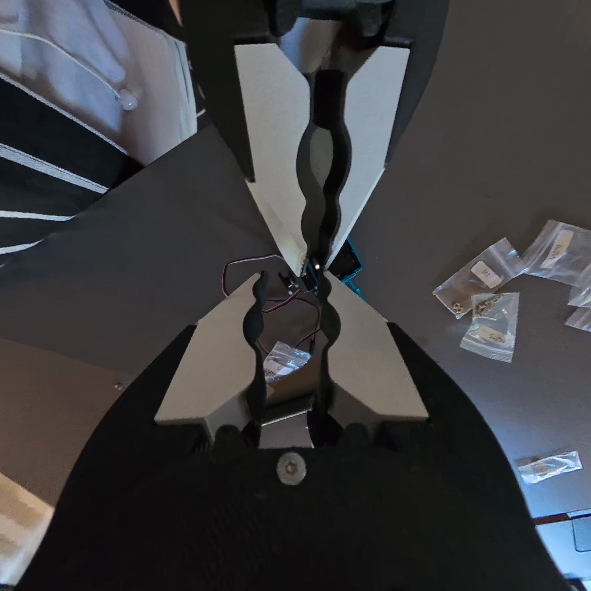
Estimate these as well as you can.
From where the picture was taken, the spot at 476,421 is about 62 millimetres away.
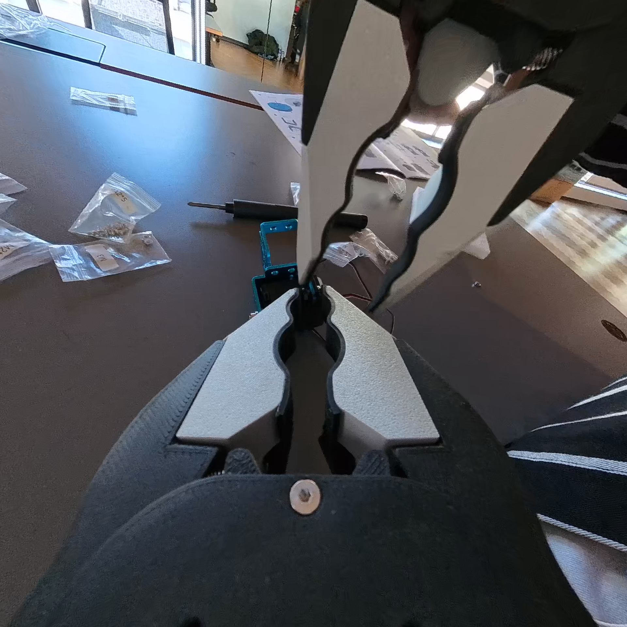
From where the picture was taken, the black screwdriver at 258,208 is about 257 millimetres away.
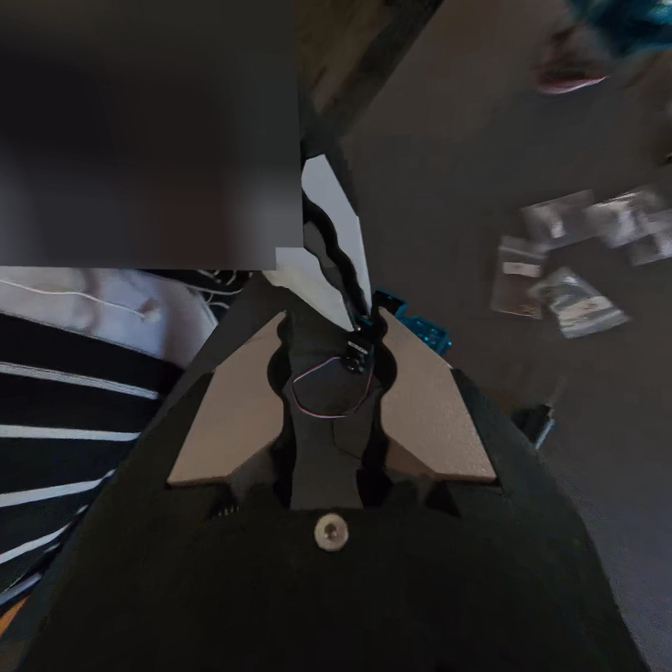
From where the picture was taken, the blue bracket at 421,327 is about 180 millimetres away.
